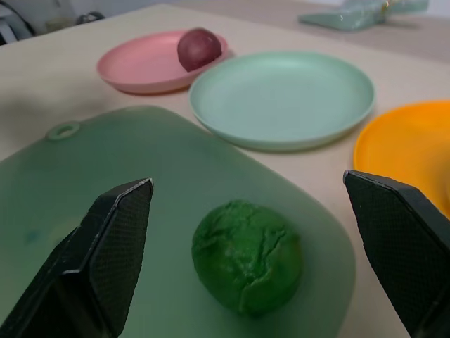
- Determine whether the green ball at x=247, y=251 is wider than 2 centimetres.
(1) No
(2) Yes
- (2)
